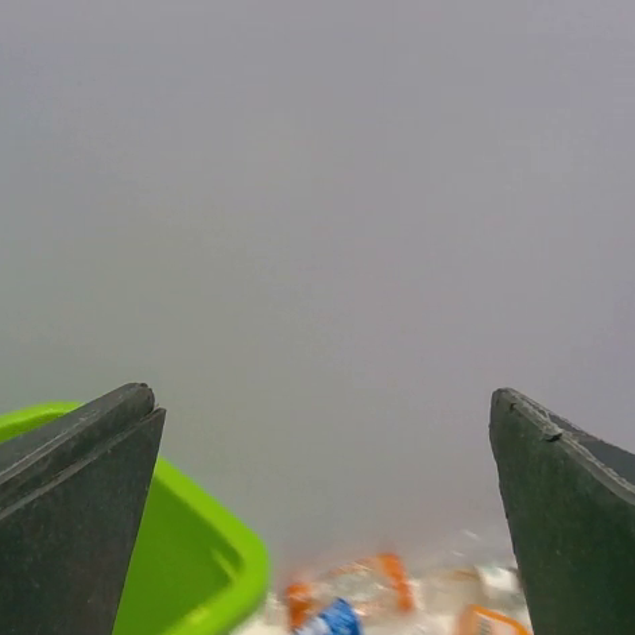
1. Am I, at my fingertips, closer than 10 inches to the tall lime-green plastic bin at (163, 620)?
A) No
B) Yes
A) No
